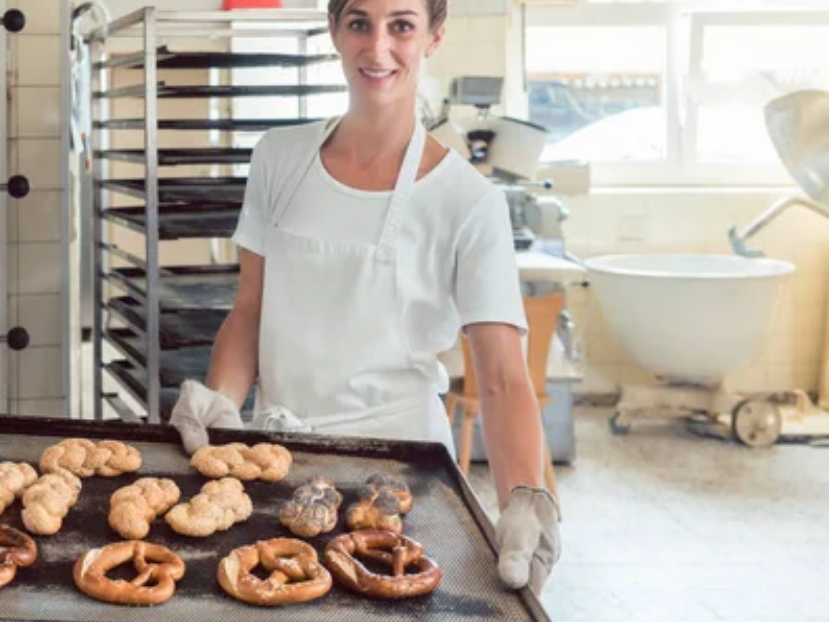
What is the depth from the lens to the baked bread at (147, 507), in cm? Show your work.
Edge pixels: (167, 477), (115, 533)
True size parallel to the image plane: about 9.6 cm
Size in pixels = sqrt((167 - 115)^2 + (533 - 477)^2) = 76 px
Focal length: about 1110 px
Distance = focal length * true size / size in pixels = 1110 * 9.6 / 76 = 140.2 cm
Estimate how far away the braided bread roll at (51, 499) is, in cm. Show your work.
Edge pixels: (50, 472), (50, 535)
True size parallel to the image plane: about 7.9 cm
Size in pixels = 535 - 472 = 63 px
Distance = focal length * true size / size in pixels = 1110 * 7.9 / 63 = 139.2 cm
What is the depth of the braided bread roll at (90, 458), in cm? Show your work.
Edge pixels: (39, 458), (141, 458)
True size parallel to the image plane: about 14.3 cm
Size in pixels = 141 - 39 = 102 px
Distance = focal length * true size / size in pixels = 1110 * 14.3 / 102 = 155.6 cm
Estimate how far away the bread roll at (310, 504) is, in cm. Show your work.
Edge pixels: (281, 508), (340, 508)
True size parallel to the image plane: about 7.5 cm
Size in pixels = 340 - 281 = 59 px
Distance = focal length * true size / size in pixels = 1110 * 7.5 / 59 = 141.1 cm
